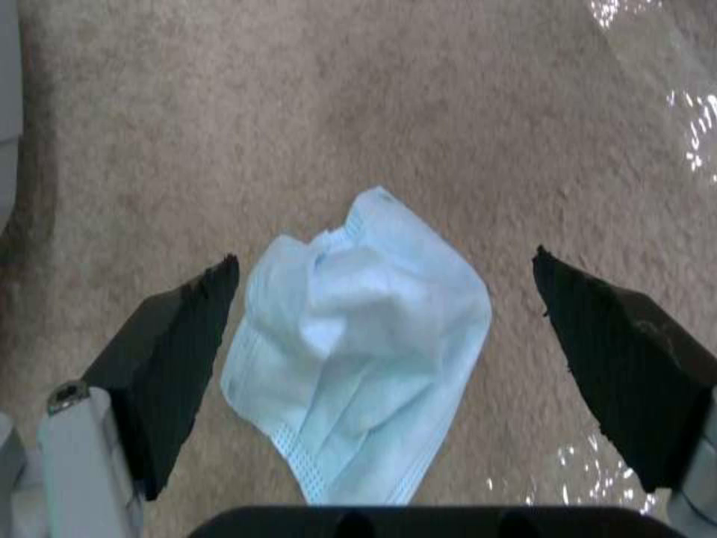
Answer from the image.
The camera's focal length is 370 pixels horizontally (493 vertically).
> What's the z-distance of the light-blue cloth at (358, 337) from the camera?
Approx. 12.7 cm.
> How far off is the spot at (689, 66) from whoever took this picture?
Approx. 20.8 cm.
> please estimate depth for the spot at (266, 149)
Approx. 20.4 cm.
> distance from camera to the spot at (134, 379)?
Approx. 7.0 cm.
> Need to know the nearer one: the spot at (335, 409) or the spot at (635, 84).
The spot at (335, 409).
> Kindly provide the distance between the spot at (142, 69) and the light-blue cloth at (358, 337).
Approx. 20.5 cm.
